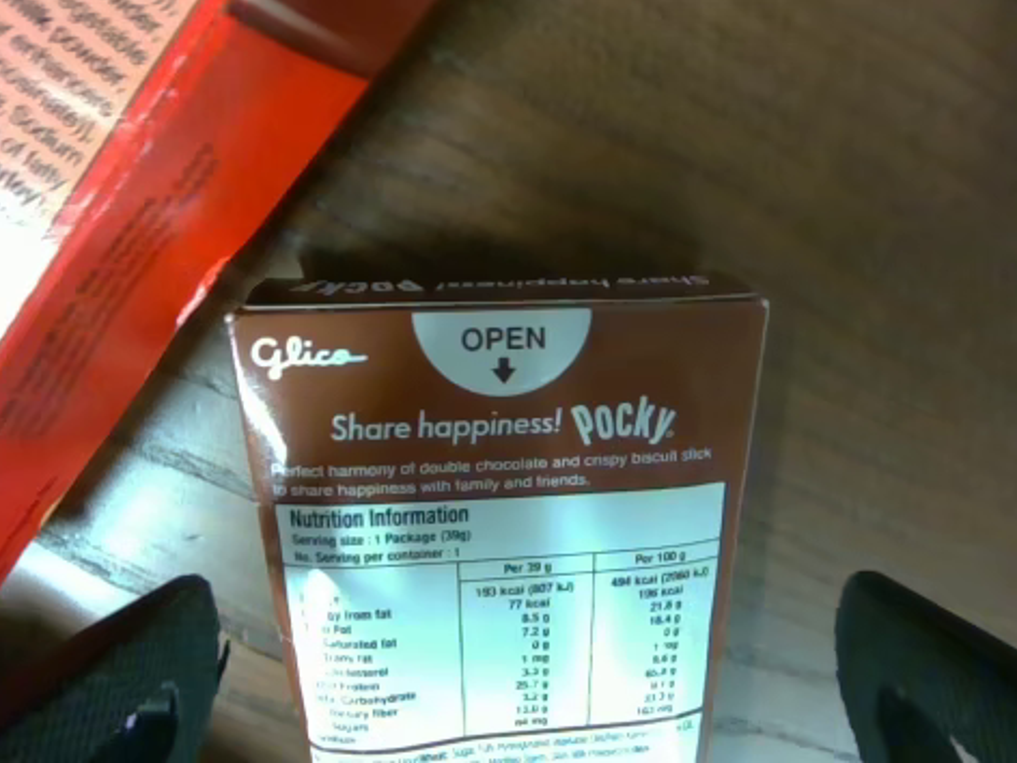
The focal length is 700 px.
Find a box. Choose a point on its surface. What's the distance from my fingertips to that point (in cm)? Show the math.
Where the fingertips would meet: pixel (515, 629), depth ≈ 9.5 cm
Box: pixel (496, 421), depth ≈ 10.1 cm
Ahead = object depth - fingertip depth = 10.1 - 9.5 = 0.6 cm
Right of the fingertips ≈ -0.3 cm
Down from the fingertips ≈ -2.8 cm
Straight-line distance = sqrt(ahead^2 + right^2 + down^2) = sqrt(0.6^2 + (-0.3)^2 + (-2.8)^2) = 2.9 cm
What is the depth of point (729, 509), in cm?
11.1
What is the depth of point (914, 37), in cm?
11.5
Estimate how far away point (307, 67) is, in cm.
8.4
